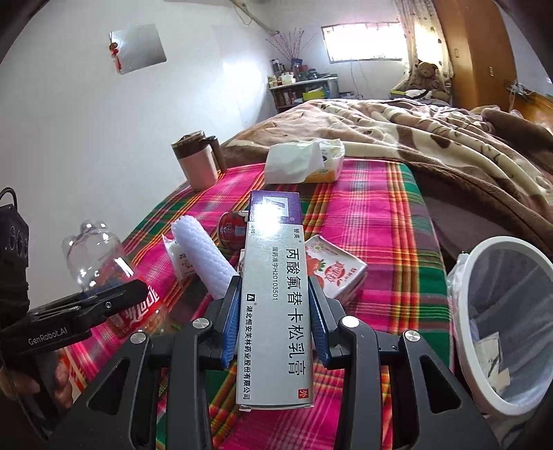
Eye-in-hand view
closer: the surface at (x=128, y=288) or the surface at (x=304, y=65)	surface at (x=128, y=288)
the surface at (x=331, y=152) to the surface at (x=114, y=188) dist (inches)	48.6
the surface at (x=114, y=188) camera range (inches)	39.6
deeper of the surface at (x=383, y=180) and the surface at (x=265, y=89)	surface at (x=265, y=89)
